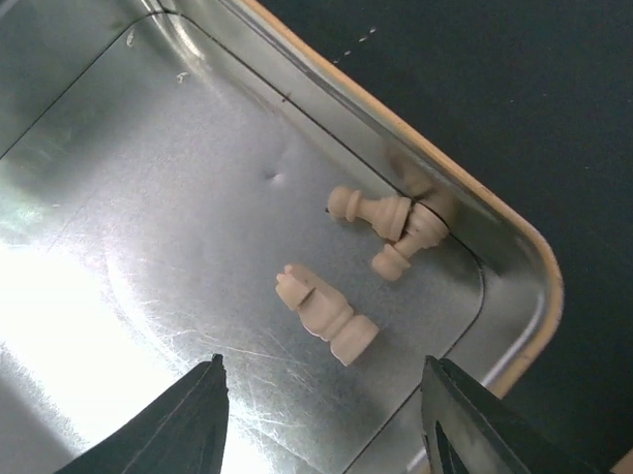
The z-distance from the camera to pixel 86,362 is 15 centimetres.
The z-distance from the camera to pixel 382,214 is 14 centimetres.
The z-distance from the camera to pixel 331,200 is 15 centimetres.
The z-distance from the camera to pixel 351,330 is 14 centimetres.
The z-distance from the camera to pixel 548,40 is 16 centimetres.
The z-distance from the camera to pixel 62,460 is 15 centimetres.
